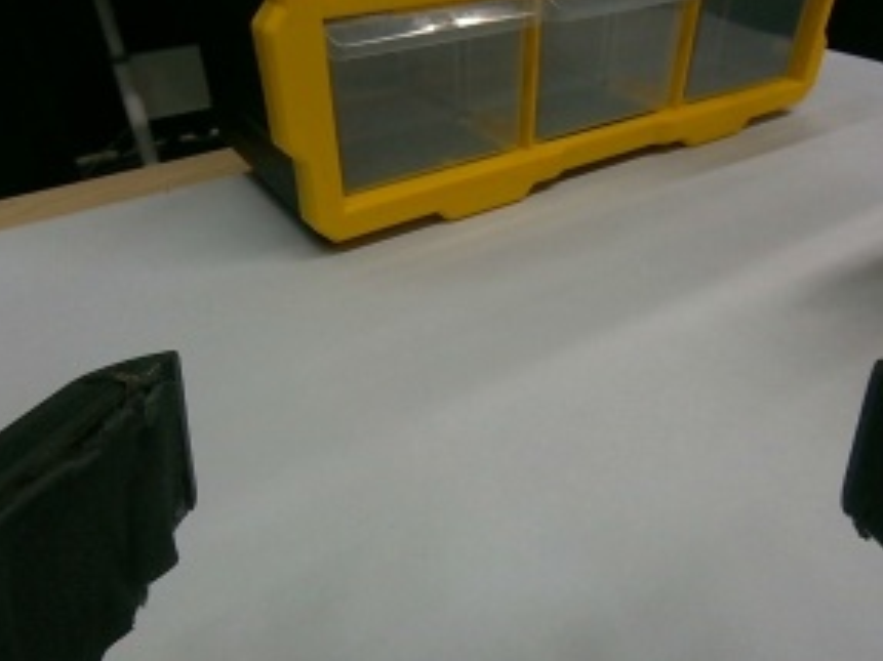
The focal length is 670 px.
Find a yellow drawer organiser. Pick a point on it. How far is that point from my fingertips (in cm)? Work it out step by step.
Where the fingertips would meet: at (512, 401), depth: about 11.4 cm
Yellow drawer organiser: at (416, 99), depth: about 32.8 cm
Ahead = object depth - fingertip depth = 32.8 - 11.4 = 21.4 cm
Right of the fingertips: about -2.9 cm
Down from the fingertips: about -13.4 cm
Total distance = sqrt(ahead^2 + right^2 + down^2) = sqrt(21.4^2 + (-2.9)^2 + (-13.4)^2) = 25.4 cm
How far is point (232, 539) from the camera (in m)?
0.205
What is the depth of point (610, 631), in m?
0.180
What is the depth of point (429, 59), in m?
0.320
